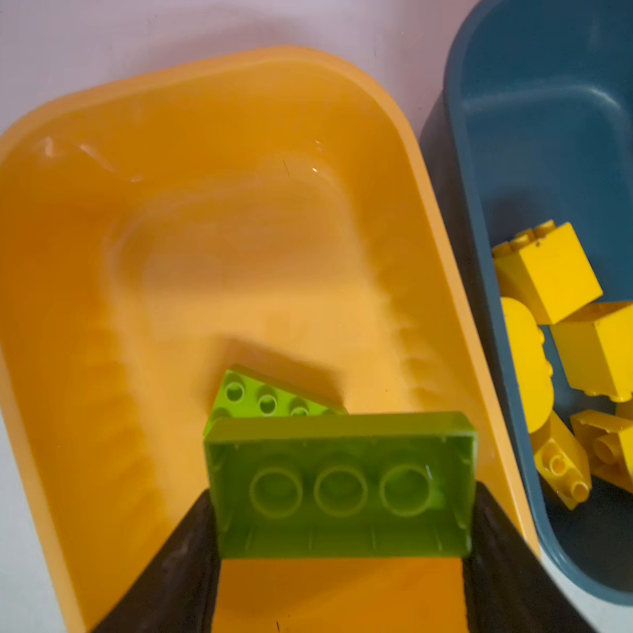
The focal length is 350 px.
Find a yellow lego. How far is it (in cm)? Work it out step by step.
Position in the image: (543, 267)
Opposite edges: (523, 232), (563, 318)
Apparent span = √((563 - 523)² + (318 - 232)²) = 95 px
True span ≈ 4.5 cm
Depth = focal length · true span / apparent span = 350 · 4.5 / 95 = 16.6 cm
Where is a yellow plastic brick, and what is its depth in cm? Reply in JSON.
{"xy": [560, 456], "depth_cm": 17.2}
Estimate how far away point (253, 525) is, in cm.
8.6
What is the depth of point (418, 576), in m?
0.180
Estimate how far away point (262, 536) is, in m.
0.085
